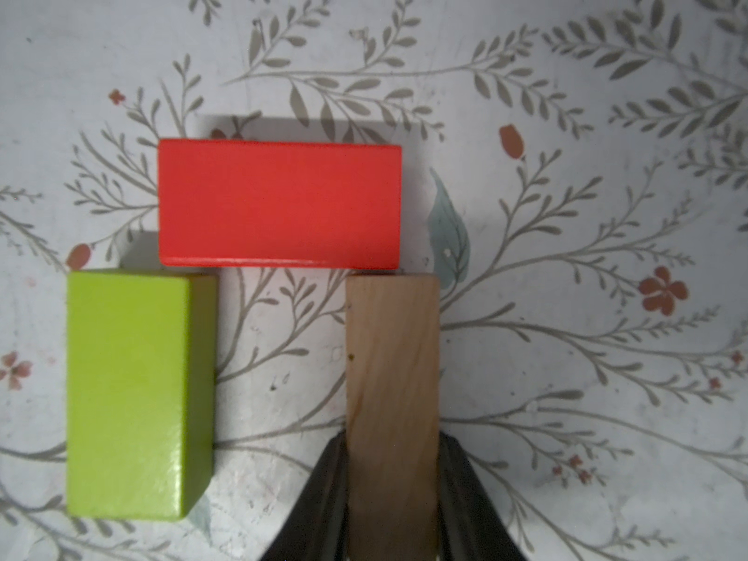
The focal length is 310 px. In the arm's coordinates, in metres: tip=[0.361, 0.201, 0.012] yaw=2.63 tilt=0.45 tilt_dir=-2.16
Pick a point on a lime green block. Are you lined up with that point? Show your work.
Lime green block: pixel (138, 393)
Where the gripper would land: (399, 454)
Offset right in the picture ≈ -0.066 m
Offset up in the picture ≈ 0.022 m
Picture right, in the arm's axes = (cos(yaw), sin(yaw)) = (cos(2.63), sin(2.63)) = (-0.872, 0.490)
Picture up, in the arm's axes = (-sin(yaw), cos(yaw)) = (-0.490, -0.872)
Move = offset right × picture right + offset up × picture up = -0.066 × (-0.872, 0.490) + 0.022 × (-0.490, -0.872) = (0.047, -0.052) m
Goal = tip + move = (0.361, 0.201) + (0.047, -0.052) = (0.408, 0.149) m
Length of the move = √(0.047² + (-0.052)²) = 0.070 m
Lined up (within 0.02 m)? 0.070 ≥ 0.02, so no
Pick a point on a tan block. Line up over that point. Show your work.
Tan block: pixel (392, 388)
Where the gripper would land: (399, 454)
Offset right in the picture ≈ -0.002 m
Offset up in the picture ≈ 0.023 m
Picture right, in the arm's axes = (cos(yaw), sin(yaw)) = (cos(2.63), sin(2.63)) = (-0.872, 0.490)
Picture up, in the arm's axes = (-sin(yaw), cos(yaw)) = (-0.490, -0.872)
Move = offset right × picture right + offset up × picture up = -0.002 × (-0.872, 0.490) + 0.023 × (-0.490, -0.872) = (-0.010, -0.021) m
Goal = tip + move = (0.361, 0.201) + (-0.010, -0.021) = (0.351, 0.180) m
Length of the move = √((-0.010)² + (-0.021)²) = 0.023 m
Lined up before moving (within 0.02 m)? 0.023 ≥ 0.02, so no
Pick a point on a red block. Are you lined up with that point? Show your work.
Red block: pixel (280, 204)
Where the gripper would land: (399, 454)
Offset right in the picture ≈ -0.031 m
Offset up in the picture ≈ 0.067 m
Picture right, in the arm's axes = (cos(yaw), sin(yaw)) = (cos(2.63), sin(2.63)) = (-0.872, 0.490)
Picture up, in the arm's axes = (-sin(yaw), cos(yaw)) = (-0.490, -0.872)
Move = offset right × picture right + offset up × picture up = -0.031 × (-0.872, 0.490) + 0.067 × (-0.490, -0.872) = (-0.006, -0.074) m
Goal = tip + move = (0.361, 0.201) + (-0.006, -0.074) = (0.355, 0.127) m
Length of the move = √((-0.006)² + (-0.074)²) = 0.074 m
Lined up (within 0.02 m)? 0.074 ≥ 0.02, so no
